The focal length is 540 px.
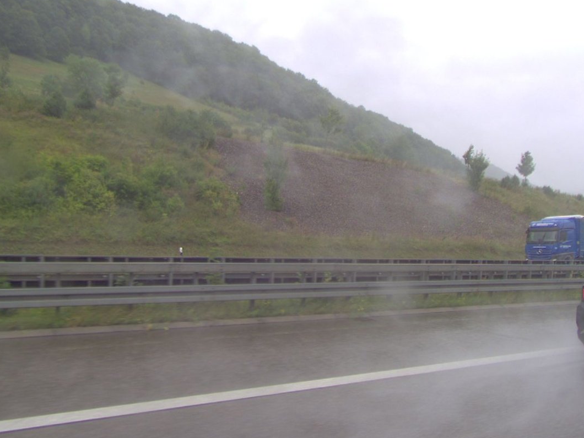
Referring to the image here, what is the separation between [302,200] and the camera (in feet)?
159

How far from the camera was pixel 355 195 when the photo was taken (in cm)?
5524

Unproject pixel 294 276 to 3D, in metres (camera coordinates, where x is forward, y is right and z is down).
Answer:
(14.08, 0.05, 1.44)

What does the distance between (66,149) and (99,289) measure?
1427 inches

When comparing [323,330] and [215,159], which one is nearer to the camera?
[323,330]

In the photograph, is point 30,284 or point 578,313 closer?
point 578,313

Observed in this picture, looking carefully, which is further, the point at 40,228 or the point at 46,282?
the point at 40,228

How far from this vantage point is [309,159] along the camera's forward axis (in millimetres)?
61755

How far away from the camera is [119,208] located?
35175mm

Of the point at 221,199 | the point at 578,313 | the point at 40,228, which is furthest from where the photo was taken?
the point at 221,199

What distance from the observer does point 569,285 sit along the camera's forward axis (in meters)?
6.48

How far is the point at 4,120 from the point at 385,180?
4016 cm

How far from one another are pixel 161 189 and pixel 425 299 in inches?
1092

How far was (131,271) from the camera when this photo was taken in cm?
1175

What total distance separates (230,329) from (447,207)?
178 ft

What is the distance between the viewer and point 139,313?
390 inches

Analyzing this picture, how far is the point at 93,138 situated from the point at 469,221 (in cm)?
3922

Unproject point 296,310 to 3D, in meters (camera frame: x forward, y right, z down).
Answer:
(11.74, 0.09, 1.92)

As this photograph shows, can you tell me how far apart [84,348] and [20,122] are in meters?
41.3

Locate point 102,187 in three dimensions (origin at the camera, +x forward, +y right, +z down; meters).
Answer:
(34.97, -12.41, -1.97)

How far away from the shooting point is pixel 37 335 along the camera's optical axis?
887 centimetres

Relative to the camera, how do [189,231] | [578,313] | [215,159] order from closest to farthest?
[578,313], [189,231], [215,159]

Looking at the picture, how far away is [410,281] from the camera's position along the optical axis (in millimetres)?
13821
